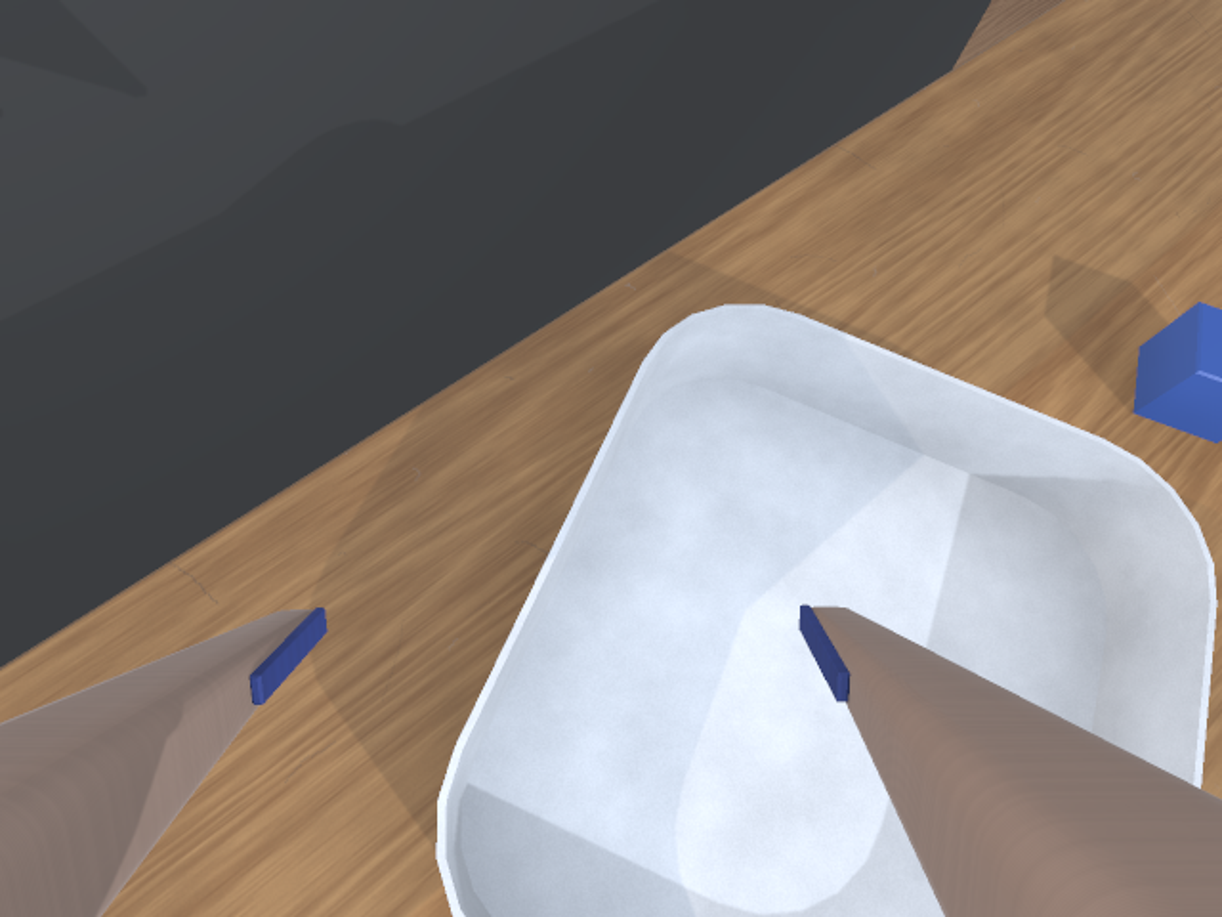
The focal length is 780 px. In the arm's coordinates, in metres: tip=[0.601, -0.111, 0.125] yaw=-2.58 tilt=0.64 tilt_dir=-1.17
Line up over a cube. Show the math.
Cube: pixel (1184, 375)
Spot straight below the gripper: (543, 726)
Offset right in the image ~ 0.267 m
Offset up in the image ~ 0.141 m
Image right, in the arm's axes = (cos(yaw), sin(yaw)) = (cos(-2.58), sin(-2.58)) = (-0.846, -0.533)
Image up, in the arm's axes = (-sin(yaw), cos(yaw)) = (0.533, -0.846)
Move = offset right * image right + offset up * image up = 0.267 * (-0.846, -0.533) + 0.141 * (0.533, -0.846) = (-0.151, -0.262) m
New position = tip + move = (0.601, -0.111) + (-0.151, -0.262) = (0.450, -0.373) m
Length of the move = sqrt((-0.151)**2 + (-0.262)**2) = 0.302 m
Lined up before moving (within 0.02 m)? 0.302 >= 0.02, so no
